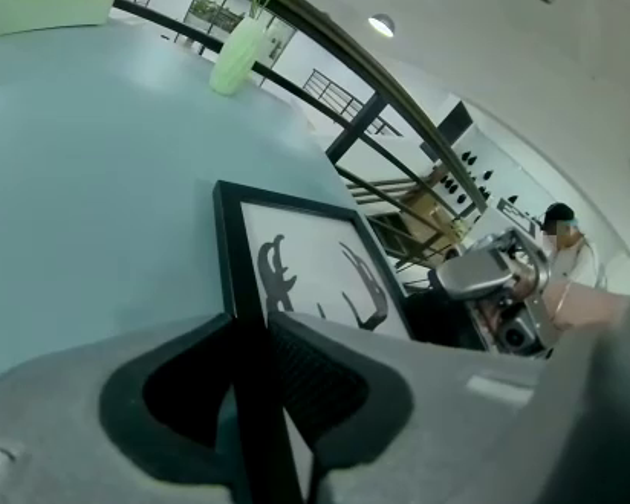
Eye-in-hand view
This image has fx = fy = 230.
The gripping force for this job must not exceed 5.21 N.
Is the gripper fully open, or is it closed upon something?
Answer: The gripper appears to be closed on the edge of a black frame.
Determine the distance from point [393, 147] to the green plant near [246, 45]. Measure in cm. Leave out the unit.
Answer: 306.9
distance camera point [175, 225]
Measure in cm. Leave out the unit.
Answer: 11.6
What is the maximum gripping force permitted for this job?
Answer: 5.21 N
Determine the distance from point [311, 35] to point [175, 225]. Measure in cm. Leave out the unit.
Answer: 72.4
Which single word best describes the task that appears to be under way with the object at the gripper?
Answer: Grasping
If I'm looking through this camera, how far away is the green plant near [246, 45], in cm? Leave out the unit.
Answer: 23.9
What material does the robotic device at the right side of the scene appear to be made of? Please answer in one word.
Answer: Metal
